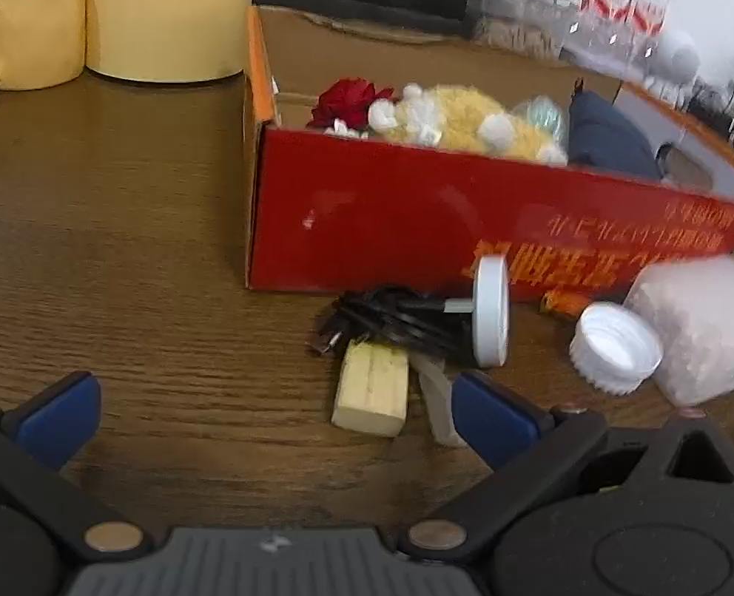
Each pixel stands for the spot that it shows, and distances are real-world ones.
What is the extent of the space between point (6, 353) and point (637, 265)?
10.53 inches

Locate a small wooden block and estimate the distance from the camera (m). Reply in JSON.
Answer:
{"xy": [371, 387], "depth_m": 0.173}

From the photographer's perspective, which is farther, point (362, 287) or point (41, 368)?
point (362, 287)

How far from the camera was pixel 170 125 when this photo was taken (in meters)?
0.321

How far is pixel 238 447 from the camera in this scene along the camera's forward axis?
0.159 m

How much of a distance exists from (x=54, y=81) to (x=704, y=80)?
0.832 metres

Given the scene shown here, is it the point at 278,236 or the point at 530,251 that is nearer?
the point at 278,236

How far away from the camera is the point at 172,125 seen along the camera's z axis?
1.056 feet

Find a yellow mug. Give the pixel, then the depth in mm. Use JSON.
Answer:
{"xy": [22, 35], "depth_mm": 301}

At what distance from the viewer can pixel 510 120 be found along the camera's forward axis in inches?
8.99

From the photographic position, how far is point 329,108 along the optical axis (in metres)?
0.312

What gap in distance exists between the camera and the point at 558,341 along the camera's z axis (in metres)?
0.229

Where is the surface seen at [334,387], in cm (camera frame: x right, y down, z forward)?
(-1.1, 3.0, 18.6)

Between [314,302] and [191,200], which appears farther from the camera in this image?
[191,200]

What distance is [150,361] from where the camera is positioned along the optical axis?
17.5 centimetres

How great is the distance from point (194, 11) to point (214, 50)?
3.6cm

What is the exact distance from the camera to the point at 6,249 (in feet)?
0.650

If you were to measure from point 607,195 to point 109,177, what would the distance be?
9.39 inches

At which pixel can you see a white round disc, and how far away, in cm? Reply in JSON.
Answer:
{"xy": [492, 312], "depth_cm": 18.4}

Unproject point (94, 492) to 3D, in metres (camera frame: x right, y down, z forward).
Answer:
(-0.073, 0.056, 0.133)
